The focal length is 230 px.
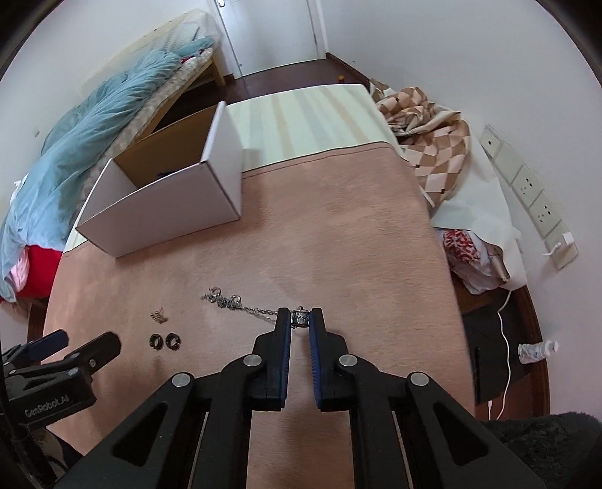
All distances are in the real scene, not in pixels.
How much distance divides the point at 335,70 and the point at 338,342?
84.23 inches

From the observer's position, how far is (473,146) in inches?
18.80

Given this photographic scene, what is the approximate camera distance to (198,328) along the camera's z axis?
16.1cm

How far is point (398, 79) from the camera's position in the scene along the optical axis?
2.649ft

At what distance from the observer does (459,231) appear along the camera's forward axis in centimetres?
43.8

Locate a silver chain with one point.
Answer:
[237, 304]

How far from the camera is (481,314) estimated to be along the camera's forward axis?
47.9 centimetres

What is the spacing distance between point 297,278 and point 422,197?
0.459ft

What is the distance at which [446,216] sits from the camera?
50.0 cm

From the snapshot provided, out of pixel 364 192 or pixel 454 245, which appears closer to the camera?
pixel 364 192

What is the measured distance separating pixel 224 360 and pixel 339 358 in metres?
0.10

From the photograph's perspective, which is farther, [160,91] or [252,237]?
[160,91]

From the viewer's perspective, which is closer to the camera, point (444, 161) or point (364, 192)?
point (364, 192)

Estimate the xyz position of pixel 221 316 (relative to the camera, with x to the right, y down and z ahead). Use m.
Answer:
(-0.058, 0.046, 0.163)

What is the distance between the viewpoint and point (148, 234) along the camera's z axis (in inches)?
7.74

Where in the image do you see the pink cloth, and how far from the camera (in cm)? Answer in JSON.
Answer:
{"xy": [339, 233], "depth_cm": 18.0}

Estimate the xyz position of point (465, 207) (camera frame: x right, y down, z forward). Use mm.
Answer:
(417, -120, 465)

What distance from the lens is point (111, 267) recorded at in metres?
0.21

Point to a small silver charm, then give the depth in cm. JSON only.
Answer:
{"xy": [300, 318], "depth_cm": 13.3}

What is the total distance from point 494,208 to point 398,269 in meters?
0.52
